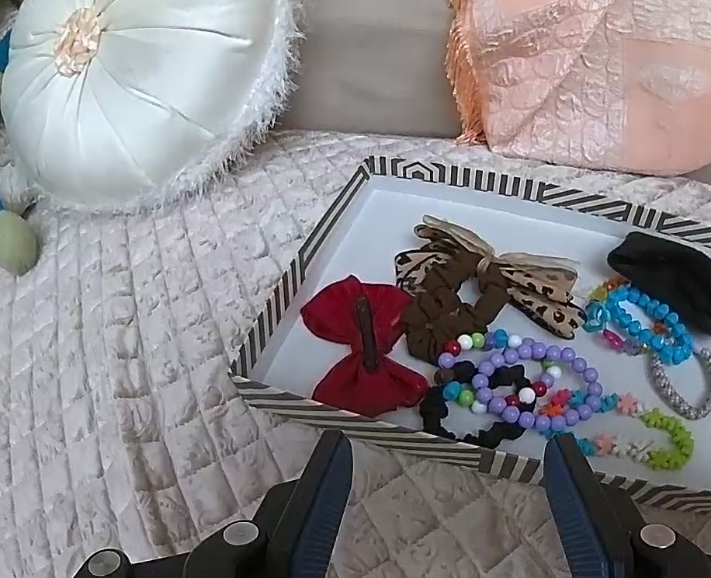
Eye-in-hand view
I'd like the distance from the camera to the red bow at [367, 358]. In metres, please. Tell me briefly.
0.276 m.

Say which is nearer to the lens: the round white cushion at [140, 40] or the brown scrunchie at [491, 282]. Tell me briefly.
That would be the brown scrunchie.

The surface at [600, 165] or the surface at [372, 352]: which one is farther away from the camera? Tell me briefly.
The surface at [600, 165] is further.

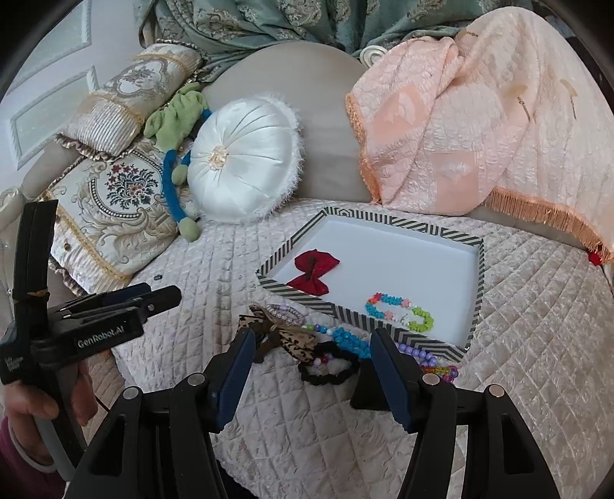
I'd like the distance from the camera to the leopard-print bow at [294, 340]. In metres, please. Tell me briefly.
0.276 m.

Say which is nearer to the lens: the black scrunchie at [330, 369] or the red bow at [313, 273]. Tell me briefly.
That would be the black scrunchie.

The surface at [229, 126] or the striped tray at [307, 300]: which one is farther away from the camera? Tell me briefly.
The surface at [229, 126] is further.

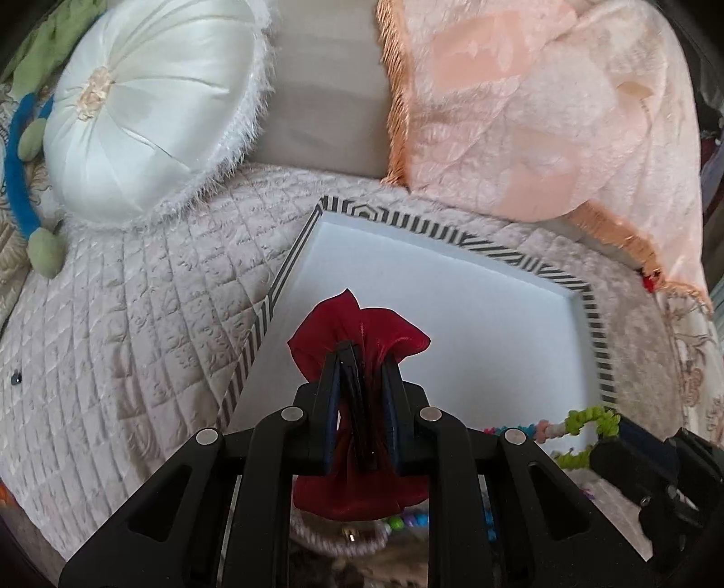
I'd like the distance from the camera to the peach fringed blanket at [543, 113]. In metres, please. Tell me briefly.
0.242 m.

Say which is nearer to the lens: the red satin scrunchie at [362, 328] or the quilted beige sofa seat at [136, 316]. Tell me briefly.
That would be the red satin scrunchie.

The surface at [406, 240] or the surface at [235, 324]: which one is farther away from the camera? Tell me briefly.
The surface at [406, 240] is further.

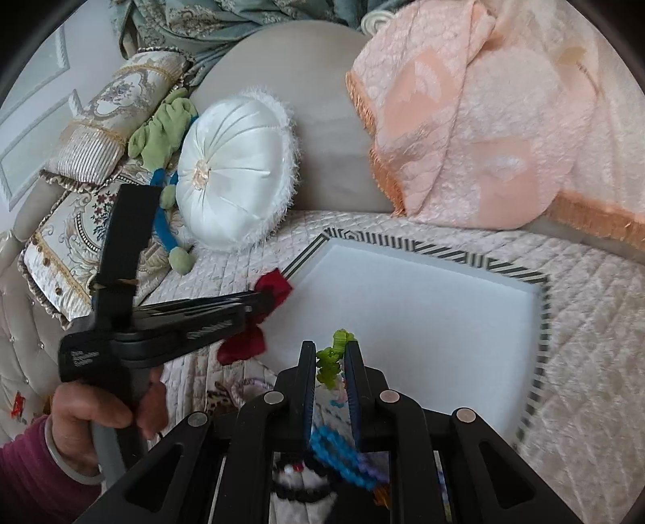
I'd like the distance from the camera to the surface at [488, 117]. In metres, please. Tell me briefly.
0.233 m.

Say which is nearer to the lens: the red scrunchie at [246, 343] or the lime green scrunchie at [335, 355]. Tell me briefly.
That would be the lime green scrunchie.

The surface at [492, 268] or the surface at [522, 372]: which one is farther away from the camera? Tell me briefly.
The surface at [492, 268] is further.

